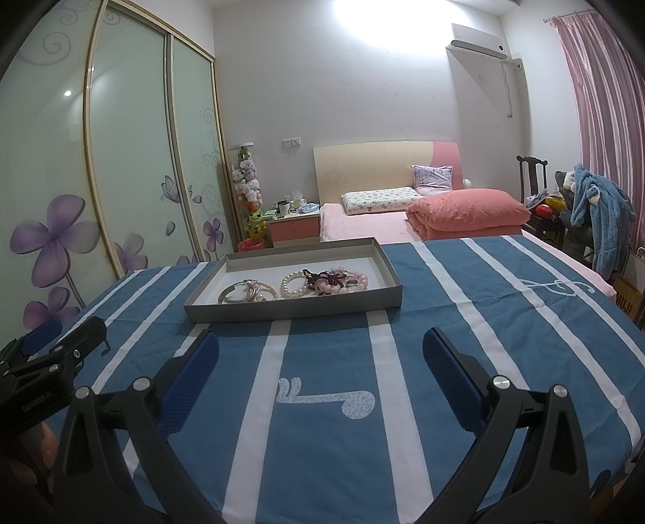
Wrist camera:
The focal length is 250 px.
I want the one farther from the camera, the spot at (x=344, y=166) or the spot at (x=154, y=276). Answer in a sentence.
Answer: Of the spot at (x=344, y=166) and the spot at (x=154, y=276), the one sitting further away is the spot at (x=344, y=166).
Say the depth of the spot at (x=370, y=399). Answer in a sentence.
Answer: The range from the camera to the spot at (x=370, y=399) is 8.0 inches.
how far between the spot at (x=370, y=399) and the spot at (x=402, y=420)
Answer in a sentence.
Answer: Between the spot at (x=370, y=399) and the spot at (x=402, y=420), the distance is 1.5 inches.
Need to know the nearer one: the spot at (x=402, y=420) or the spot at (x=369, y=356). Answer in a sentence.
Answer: Looking at the spot at (x=402, y=420) and the spot at (x=369, y=356), the camera sits closer to the spot at (x=402, y=420).
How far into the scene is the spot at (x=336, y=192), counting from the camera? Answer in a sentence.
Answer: The distance from the camera to the spot at (x=336, y=192) is 88.0 inches.
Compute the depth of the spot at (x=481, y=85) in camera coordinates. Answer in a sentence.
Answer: The spot at (x=481, y=85) is at a depth of 69.0 inches.
